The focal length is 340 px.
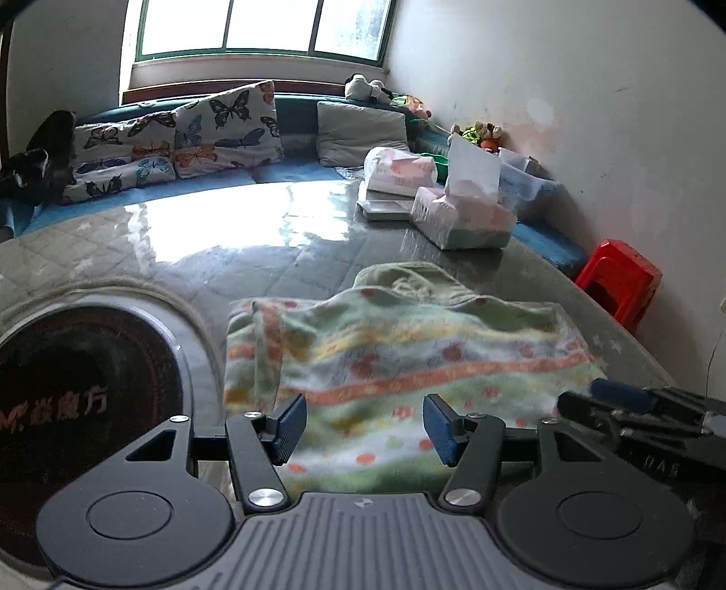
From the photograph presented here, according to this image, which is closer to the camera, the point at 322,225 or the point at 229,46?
the point at 322,225

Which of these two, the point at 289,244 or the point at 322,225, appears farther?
the point at 322,225

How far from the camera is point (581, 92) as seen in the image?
1.19m

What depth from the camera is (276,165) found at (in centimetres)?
160.4

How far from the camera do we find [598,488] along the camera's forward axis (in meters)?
0.05

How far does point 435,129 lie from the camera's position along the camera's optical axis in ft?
6.59

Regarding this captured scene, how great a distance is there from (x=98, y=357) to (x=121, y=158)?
1.60 metres

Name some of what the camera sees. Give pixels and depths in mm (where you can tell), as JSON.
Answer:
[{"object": "folded green fleece garment", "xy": [409, 359], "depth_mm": 224}, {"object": "red stool", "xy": [622, 286], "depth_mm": 1057}, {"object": "glossy quilted table", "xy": [227, 236], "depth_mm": 351}, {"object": "dark round inset", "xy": [77, 409]}]

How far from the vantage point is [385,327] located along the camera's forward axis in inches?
9.42

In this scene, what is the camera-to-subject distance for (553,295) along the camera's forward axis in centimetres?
38.6

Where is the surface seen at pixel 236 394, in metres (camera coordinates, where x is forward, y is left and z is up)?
(0.190, 0.078, -0.046)

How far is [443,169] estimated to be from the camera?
5.601ft

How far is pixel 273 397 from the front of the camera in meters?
0.19

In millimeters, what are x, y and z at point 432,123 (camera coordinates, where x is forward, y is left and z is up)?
(2127, -490, 1426)

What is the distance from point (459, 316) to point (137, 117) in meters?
1.89

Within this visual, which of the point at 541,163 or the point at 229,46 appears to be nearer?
the point at 541,163

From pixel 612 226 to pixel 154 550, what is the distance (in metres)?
1.85

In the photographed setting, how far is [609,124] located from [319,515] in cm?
191.5
